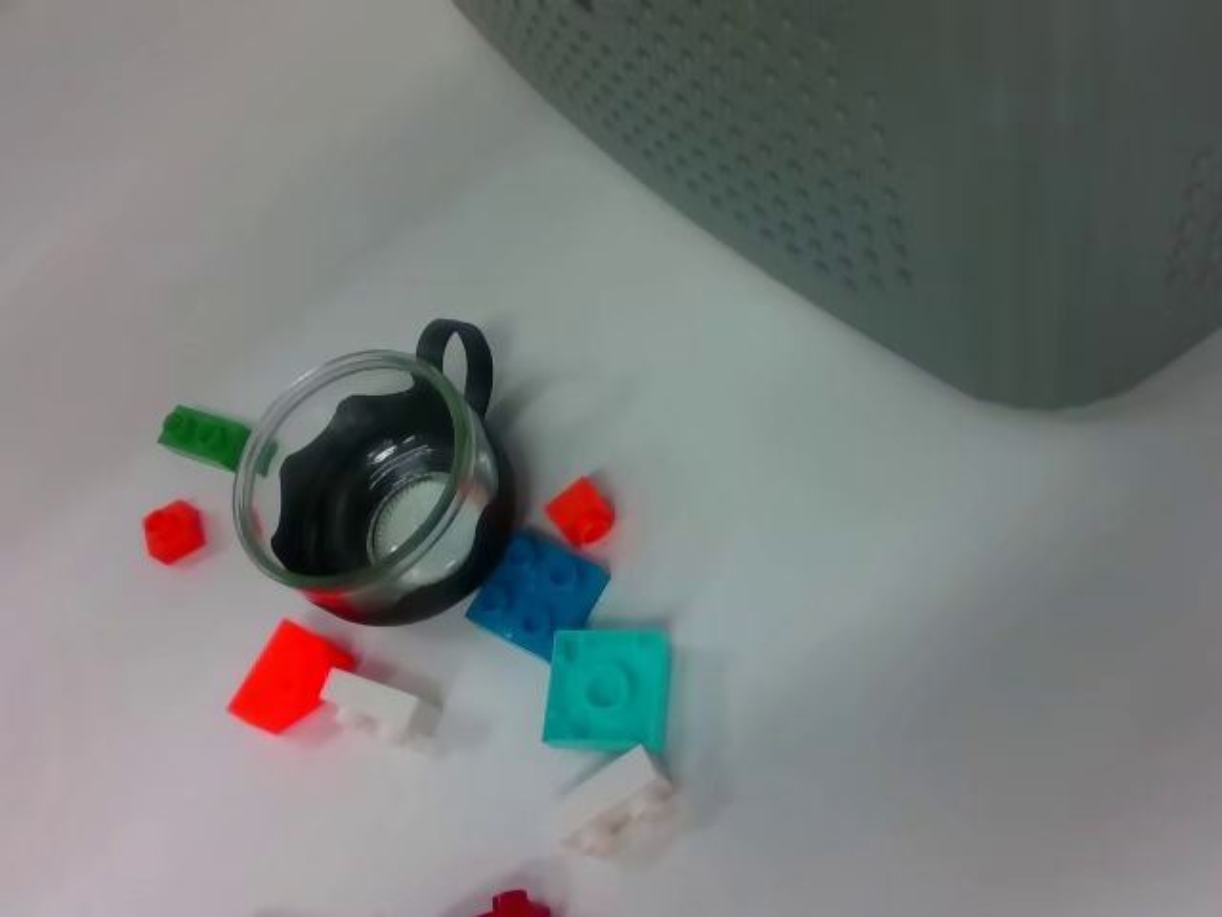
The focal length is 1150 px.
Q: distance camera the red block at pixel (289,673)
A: Roughly 0.346 m
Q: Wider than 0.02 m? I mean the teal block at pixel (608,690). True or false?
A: True
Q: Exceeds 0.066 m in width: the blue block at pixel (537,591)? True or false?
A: False
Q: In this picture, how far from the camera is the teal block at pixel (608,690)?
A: Roughly 0.314 m
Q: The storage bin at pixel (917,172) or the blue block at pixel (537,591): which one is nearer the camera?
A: The storage bin
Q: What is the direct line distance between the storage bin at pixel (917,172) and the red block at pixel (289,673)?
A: Roughly 0.228 m
